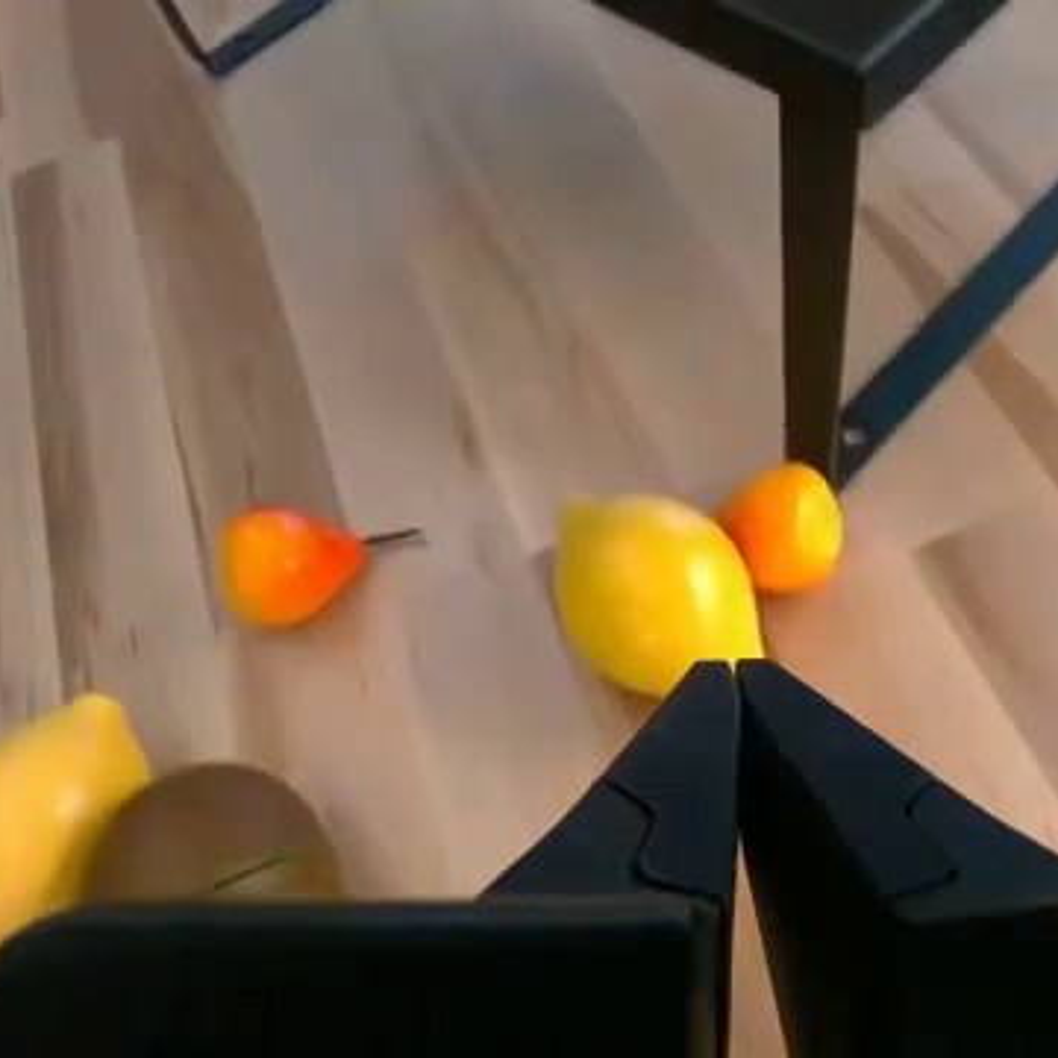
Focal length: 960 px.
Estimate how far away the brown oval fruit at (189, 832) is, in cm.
20.4
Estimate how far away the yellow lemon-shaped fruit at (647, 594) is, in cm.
22.6
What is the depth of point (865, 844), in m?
0.064
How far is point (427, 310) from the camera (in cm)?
30.6
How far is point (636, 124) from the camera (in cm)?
33.2
